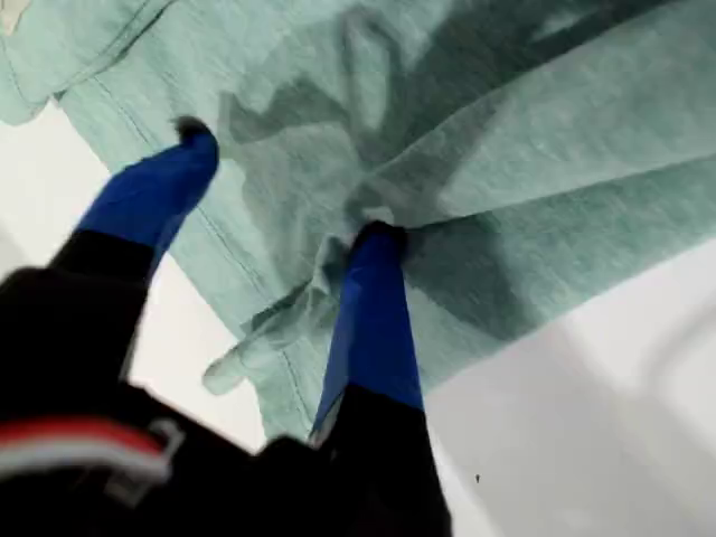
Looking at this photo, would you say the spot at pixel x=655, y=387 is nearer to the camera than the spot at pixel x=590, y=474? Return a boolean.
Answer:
True
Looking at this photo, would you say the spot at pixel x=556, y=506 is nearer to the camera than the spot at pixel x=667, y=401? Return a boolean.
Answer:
False
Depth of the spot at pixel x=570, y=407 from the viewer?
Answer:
15.1 cm.
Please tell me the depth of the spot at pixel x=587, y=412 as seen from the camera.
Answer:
14.8 cm.
